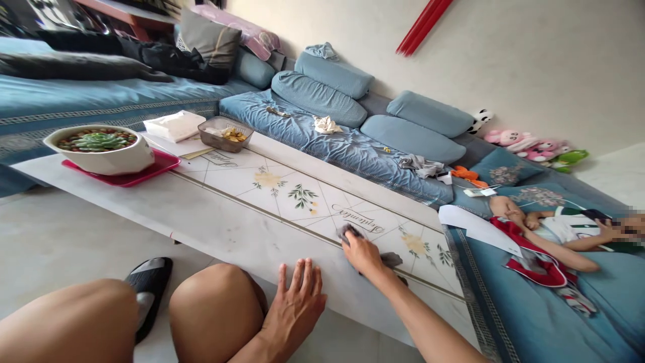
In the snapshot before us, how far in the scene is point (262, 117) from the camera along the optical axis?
1033 mm

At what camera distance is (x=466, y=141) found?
138.0 cm

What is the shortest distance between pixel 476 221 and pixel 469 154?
88.5 centimetres

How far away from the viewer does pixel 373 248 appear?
1.327 feet

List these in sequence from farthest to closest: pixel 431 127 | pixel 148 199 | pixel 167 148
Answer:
pixel 431 127 > pixel 167 148 > pixel 148 199

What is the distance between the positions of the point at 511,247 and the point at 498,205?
39.6 centimetres

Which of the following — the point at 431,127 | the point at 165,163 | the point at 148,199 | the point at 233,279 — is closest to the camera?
the point at 233,279

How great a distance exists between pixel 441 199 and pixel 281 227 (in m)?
1.131

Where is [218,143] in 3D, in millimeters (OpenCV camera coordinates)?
(-349, -178, 565)

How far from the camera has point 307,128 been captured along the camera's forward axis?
1077 millimetres

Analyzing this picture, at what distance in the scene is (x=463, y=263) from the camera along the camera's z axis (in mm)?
785

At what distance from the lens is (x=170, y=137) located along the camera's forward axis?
1.737 feet

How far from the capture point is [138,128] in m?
0.721

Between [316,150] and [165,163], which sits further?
[316,150]

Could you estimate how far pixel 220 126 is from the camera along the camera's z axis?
64.3cm

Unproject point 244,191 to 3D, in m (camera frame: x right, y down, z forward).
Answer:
(-0.220, 0.047, 0.493)

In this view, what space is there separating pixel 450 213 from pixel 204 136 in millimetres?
1425

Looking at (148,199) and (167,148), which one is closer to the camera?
(148,199)

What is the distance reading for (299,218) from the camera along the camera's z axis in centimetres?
48.5

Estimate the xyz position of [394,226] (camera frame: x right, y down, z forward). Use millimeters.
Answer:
(302, 231, 597)

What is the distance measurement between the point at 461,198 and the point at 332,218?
45.65 inches

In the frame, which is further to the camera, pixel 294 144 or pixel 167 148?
pixel 294 144

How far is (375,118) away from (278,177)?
4.029 feet
